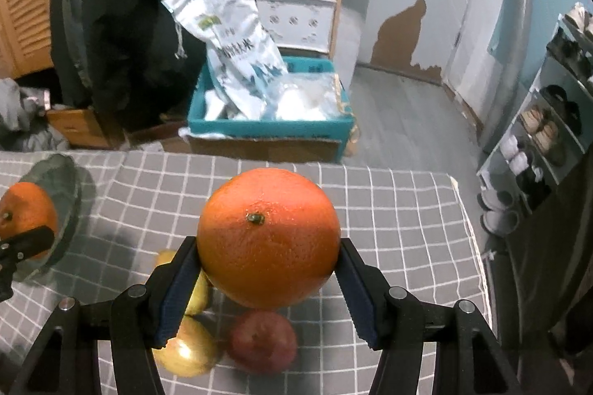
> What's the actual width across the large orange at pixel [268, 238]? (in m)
Just about 0.058 meters.
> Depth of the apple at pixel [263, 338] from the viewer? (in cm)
20.2 centimeters.
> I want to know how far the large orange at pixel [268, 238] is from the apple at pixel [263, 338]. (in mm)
Looks like 170 millimeters.
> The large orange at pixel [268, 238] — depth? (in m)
It's about 0.088 meters away.
